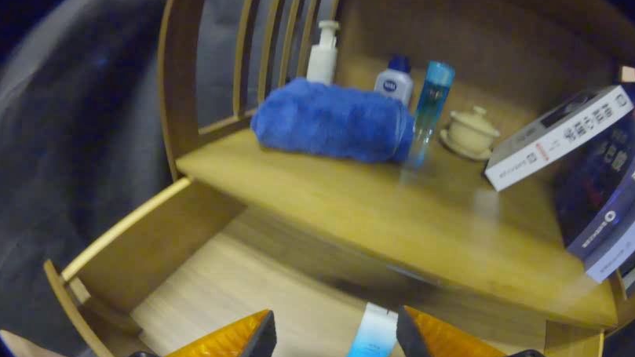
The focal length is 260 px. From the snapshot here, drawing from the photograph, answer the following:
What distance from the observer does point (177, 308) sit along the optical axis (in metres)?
0.21

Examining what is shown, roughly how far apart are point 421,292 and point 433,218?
4.95 inches

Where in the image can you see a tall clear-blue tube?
(430, 110)

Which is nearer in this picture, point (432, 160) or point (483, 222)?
point (483, 222)

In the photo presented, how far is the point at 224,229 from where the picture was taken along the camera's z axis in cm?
31.2

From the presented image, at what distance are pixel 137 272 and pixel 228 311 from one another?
10.7 cm

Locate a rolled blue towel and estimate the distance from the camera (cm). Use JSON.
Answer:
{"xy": [330, 121], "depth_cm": 24.7}

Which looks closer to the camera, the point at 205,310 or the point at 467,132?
the point at 205,310

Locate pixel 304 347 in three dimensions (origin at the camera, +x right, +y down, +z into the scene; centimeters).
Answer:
(-1.7, 18.1, 19.2)

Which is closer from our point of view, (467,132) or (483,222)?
(483,222)

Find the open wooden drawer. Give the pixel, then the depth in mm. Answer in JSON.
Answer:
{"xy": [148, 243], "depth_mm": 207}

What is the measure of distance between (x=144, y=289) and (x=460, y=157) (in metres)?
0.45

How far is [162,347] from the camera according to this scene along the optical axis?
16.5 centimetres

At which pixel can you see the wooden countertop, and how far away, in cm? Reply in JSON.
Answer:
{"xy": [383, 216], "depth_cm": 19.8}

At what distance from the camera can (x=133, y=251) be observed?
190 millimetres

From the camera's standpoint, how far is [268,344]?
0.353ft

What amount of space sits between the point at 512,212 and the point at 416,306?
168 mm

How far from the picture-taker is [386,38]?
15.17 inches

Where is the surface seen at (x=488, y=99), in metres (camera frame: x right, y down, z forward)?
(0.283, -0.170, 0.352)

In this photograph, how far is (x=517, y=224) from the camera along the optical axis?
210mm

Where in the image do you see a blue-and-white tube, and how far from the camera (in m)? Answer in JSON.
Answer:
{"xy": [366, 353], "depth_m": 0.174}

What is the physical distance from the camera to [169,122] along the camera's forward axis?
0.694ft

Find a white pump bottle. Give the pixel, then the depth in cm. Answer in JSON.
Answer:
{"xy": [322, 56], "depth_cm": 36.7}
